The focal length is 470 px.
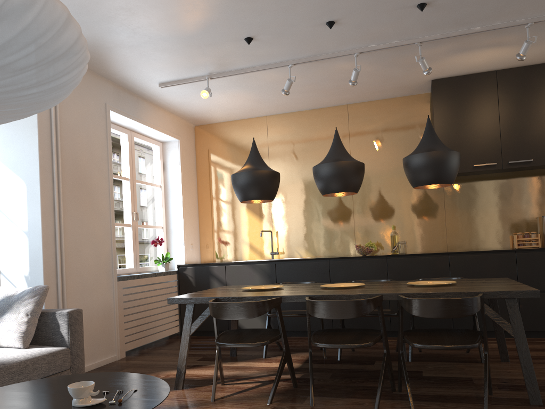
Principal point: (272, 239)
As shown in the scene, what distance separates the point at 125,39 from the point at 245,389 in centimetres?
295

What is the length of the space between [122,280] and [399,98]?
3857 millimetres

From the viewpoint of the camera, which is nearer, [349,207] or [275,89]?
[275,89]

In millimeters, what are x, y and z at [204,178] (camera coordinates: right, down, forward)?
(-945, -853, 6502)

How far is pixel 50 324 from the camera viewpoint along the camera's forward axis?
10.8 feet

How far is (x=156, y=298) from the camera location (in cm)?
535

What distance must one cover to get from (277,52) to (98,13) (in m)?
1.56

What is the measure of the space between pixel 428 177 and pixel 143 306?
10.7 ft

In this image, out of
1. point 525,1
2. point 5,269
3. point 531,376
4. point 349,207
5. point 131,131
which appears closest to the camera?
point 531,376

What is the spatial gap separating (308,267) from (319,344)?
238 centimetres

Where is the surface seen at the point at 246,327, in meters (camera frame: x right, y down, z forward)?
(-0.30, 1.03, 5.55)

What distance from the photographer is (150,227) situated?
19.0 ft

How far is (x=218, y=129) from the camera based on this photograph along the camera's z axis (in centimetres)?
644

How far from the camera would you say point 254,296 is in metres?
3.33

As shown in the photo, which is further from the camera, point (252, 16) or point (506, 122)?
point (506, 122)

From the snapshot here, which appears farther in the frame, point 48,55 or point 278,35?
point 278,35

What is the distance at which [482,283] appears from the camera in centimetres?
341

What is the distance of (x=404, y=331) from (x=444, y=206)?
9.37 ft

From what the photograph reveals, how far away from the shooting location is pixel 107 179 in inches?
183

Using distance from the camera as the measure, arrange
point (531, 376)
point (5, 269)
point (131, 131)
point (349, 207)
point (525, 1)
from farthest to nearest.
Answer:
1. point (349, 207)
2. point (131, 131)
3. point (5, 269)
4. point (525, 1)
5. point (531, 376)

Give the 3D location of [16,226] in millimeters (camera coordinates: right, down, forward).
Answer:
(-2109, -114, 3881)

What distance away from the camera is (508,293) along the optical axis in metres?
2.85

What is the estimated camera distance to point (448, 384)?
10.8 ft
